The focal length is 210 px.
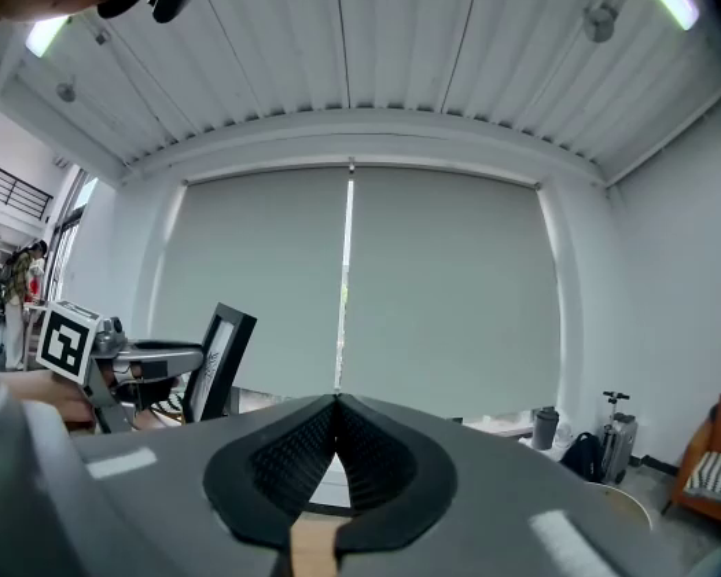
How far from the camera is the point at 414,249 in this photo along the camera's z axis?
4.779 feet

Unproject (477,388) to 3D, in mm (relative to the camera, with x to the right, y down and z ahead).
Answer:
(811, 670, 1252)

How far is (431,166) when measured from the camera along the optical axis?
158.5cm

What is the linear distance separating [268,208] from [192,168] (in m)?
1.026

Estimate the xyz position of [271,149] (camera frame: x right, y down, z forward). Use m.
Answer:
(-0.737, -1.203, 1.499)

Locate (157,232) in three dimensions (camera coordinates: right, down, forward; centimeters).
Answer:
(-188.6, -55.3, 140.7)

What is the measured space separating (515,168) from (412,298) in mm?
1519

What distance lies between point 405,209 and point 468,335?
1.017 meters

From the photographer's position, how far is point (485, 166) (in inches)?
59.45

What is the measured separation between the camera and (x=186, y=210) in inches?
62.28

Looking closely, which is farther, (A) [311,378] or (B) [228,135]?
(B) [228,135]

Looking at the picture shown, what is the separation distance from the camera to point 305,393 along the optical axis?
1253 millimetres

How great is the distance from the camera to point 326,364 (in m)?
1.295

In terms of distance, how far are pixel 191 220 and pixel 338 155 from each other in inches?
57.75

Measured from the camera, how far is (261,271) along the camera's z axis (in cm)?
143.3

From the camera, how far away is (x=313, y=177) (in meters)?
1.599

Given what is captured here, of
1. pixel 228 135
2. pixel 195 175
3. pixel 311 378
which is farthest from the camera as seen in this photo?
pixel 195 175

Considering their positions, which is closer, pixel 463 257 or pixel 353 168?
pixel 463 257

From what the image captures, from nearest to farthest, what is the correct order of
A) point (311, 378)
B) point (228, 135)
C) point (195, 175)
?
point (311, 378) → point (228, 135) → point (195, 175)

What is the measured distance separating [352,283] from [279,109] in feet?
5.212

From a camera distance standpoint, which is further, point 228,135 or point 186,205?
point 186,205

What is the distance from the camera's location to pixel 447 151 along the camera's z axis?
1477 mm

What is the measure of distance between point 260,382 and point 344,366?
0.609 meters
